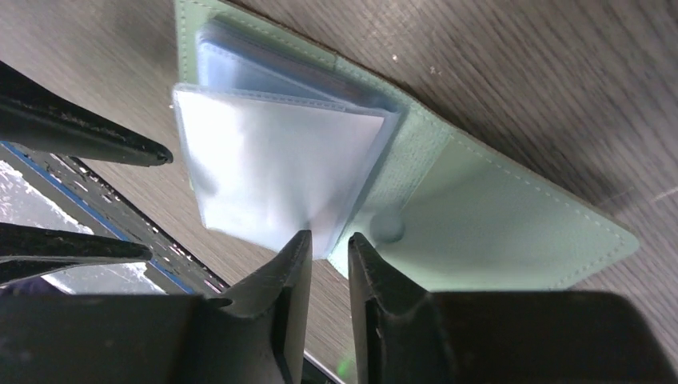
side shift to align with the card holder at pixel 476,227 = right by 0.052 m
